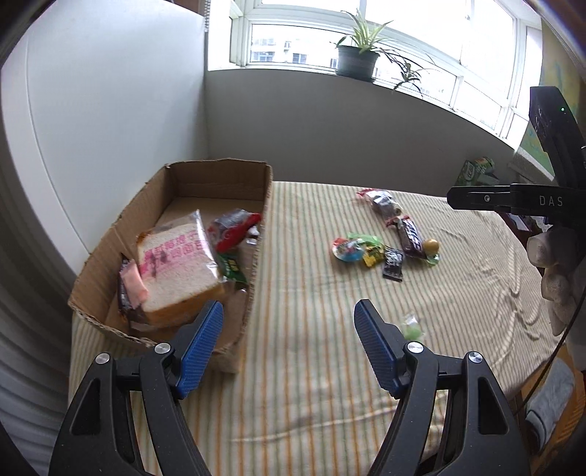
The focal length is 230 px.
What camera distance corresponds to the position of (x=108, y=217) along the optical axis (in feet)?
0.80

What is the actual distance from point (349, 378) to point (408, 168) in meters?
0.89

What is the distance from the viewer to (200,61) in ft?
1.53

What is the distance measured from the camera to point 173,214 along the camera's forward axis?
0.30 meters

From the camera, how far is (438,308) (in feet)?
0.74

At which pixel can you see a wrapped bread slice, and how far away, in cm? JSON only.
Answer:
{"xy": [176, 264], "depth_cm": 19.4}

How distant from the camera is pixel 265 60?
105.7cm

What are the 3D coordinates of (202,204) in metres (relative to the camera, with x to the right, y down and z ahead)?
(-0.131, -0.058, 0.321)

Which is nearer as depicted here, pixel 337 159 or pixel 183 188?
pixel 183 188

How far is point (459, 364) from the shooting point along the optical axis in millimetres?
57

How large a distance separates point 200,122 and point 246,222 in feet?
1.84

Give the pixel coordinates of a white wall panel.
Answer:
[92, 128]

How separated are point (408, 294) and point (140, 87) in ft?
1.70

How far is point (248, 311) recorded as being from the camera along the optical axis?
0.489 feet

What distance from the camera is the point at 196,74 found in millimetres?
470

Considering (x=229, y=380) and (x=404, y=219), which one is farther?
(x=404, y=219)

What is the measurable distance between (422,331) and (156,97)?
568mm

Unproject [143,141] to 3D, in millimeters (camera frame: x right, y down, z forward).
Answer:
(-260, -184, 313)

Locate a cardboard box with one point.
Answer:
(261, 205)

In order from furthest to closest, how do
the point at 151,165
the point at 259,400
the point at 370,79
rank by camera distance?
the point at 370,79
the point at 151,165
the point at 259,400

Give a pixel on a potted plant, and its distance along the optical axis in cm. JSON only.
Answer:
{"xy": [357, 60], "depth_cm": 52.8}
